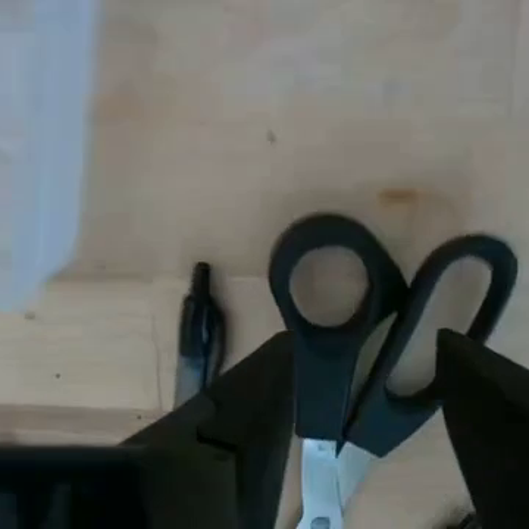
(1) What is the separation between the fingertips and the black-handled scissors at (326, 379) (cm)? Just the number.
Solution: 3.4
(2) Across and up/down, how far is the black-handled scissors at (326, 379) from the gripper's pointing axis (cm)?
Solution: left: 0.9 / down: 2.4
